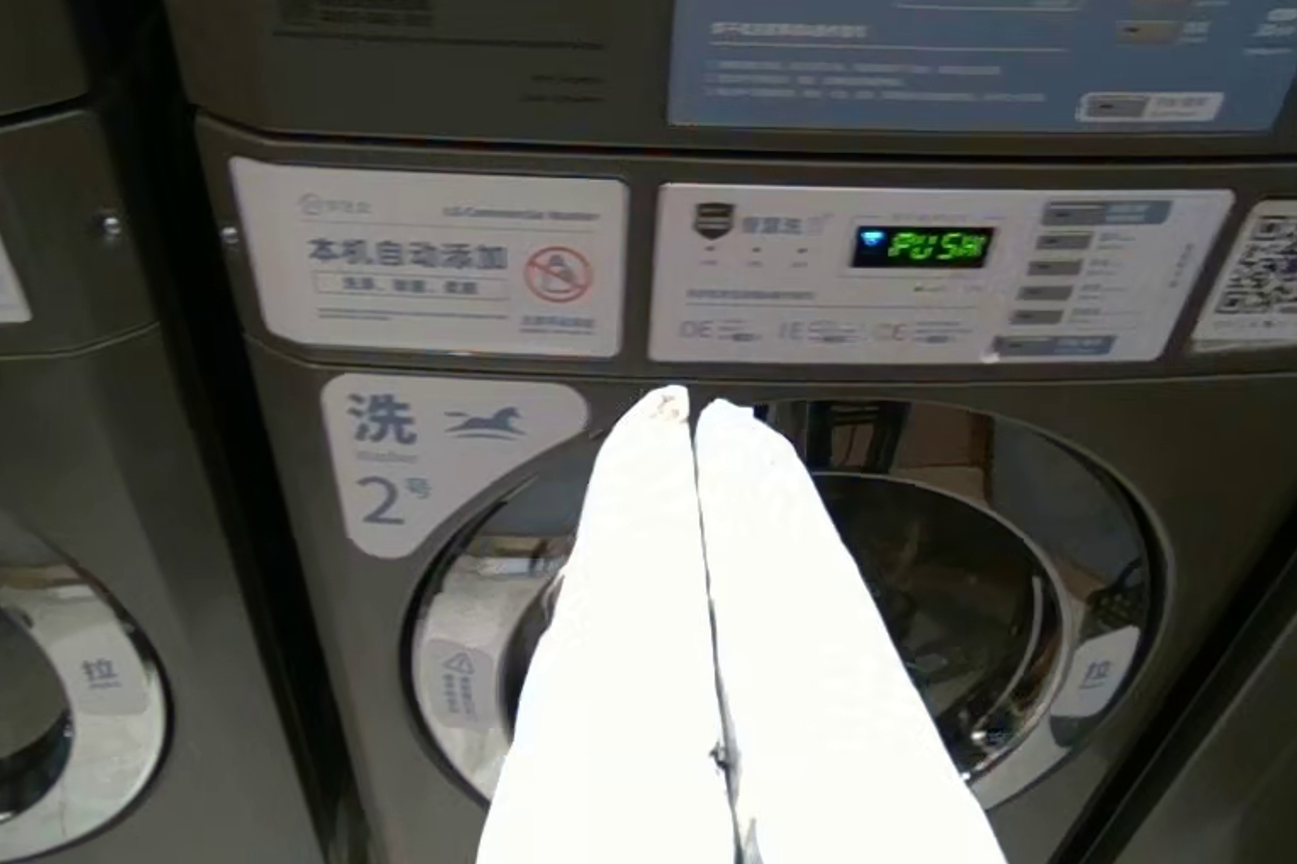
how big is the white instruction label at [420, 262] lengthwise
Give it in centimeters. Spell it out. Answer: nineteen centimetres
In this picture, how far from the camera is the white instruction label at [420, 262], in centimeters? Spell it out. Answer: fifty-six centimetres
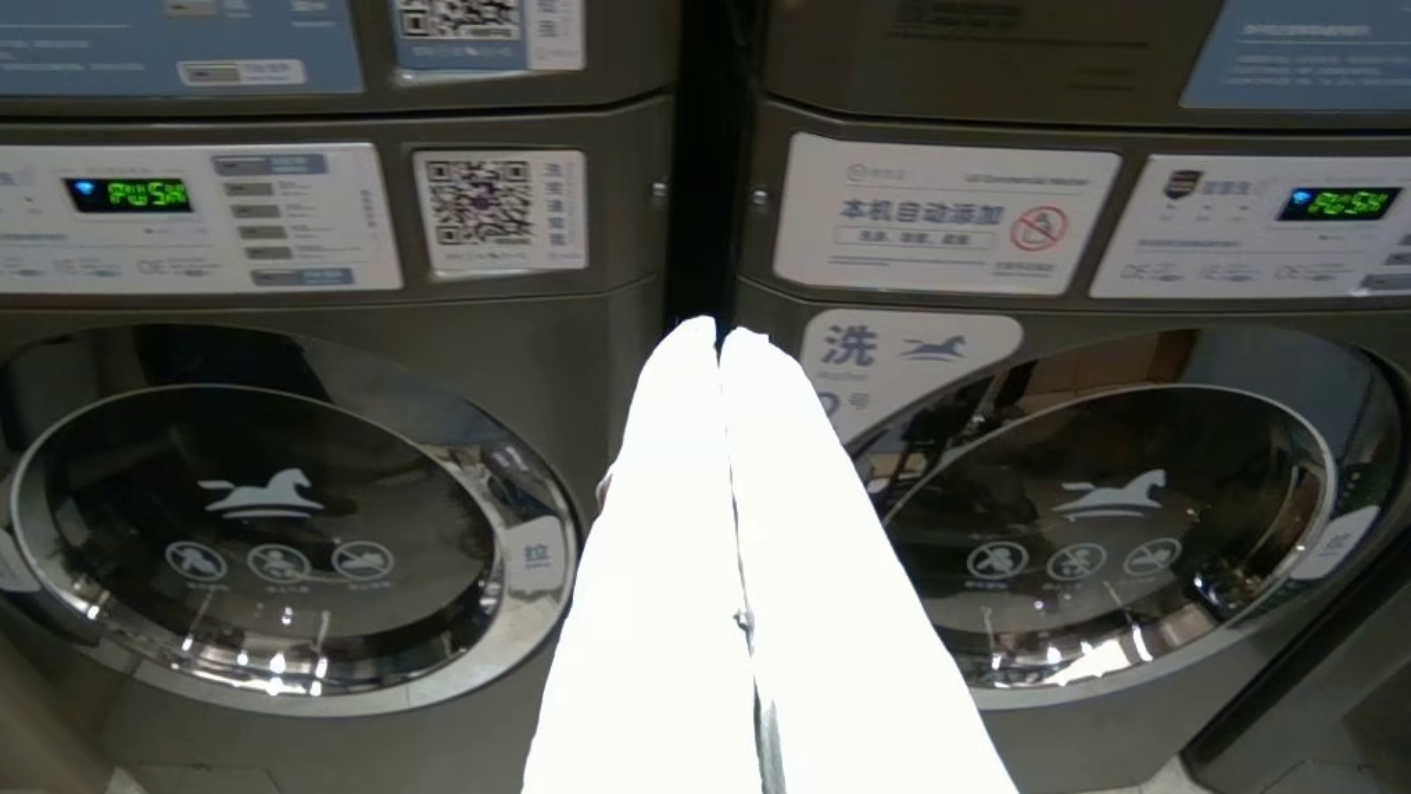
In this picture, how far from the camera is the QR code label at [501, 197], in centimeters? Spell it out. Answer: fifty-six centimetres
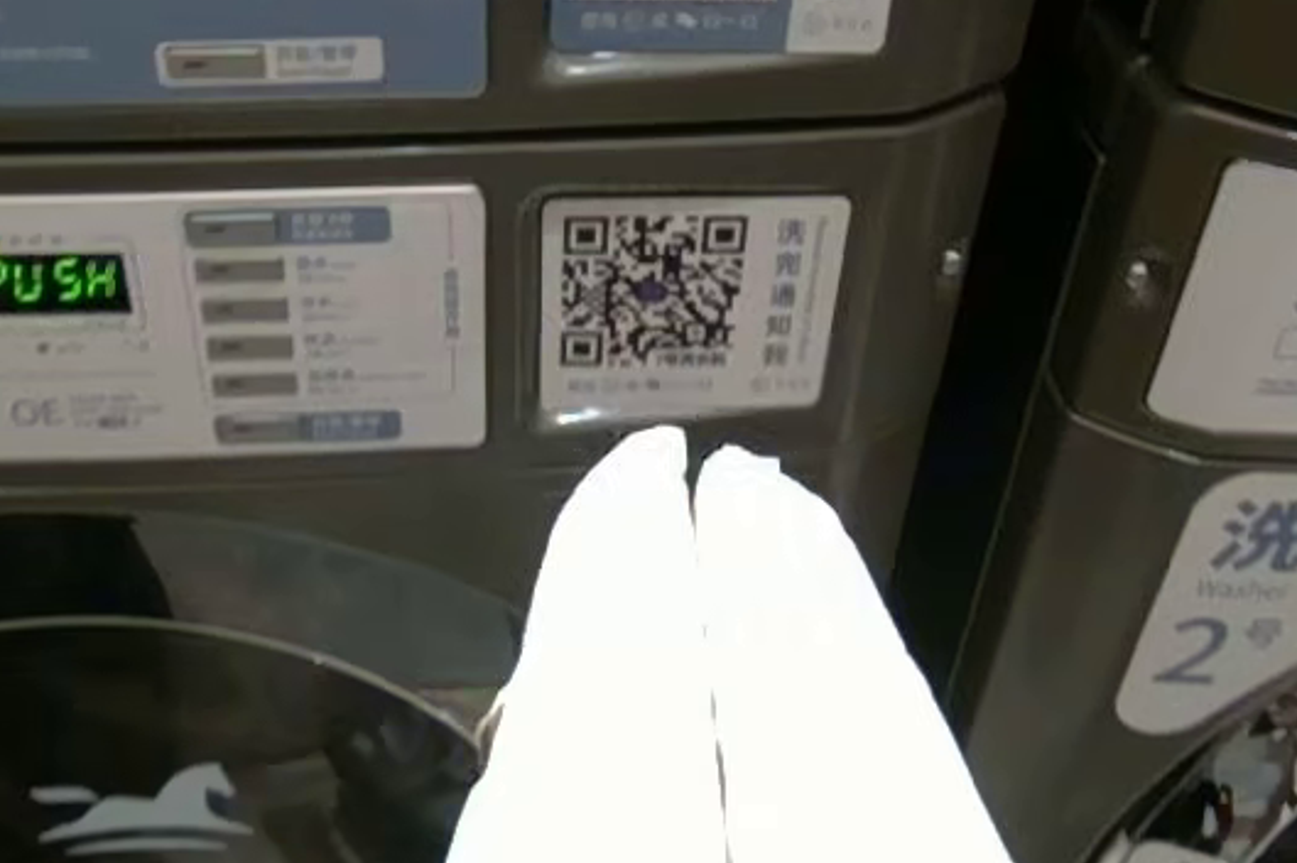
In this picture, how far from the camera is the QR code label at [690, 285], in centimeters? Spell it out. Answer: fifty-four centimetres
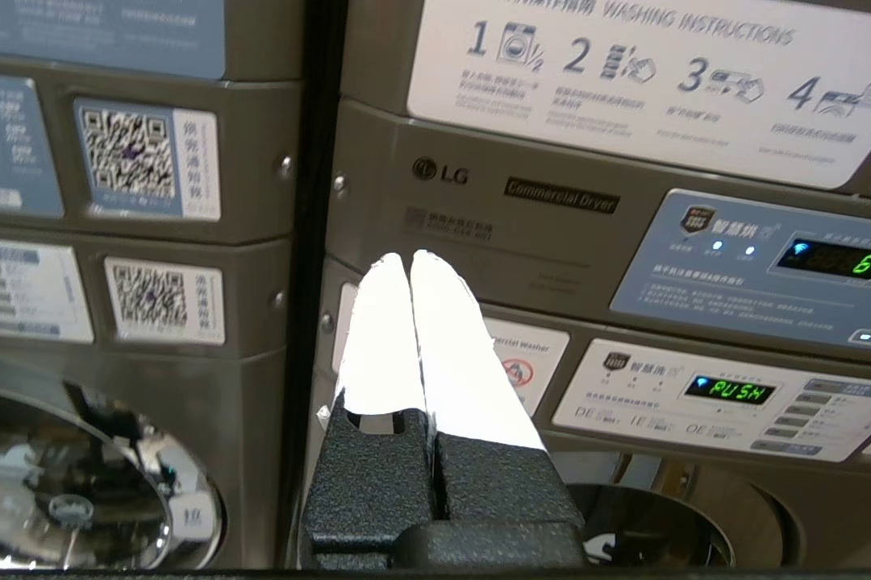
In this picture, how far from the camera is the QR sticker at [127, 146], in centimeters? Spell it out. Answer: thirty-eight centimetres
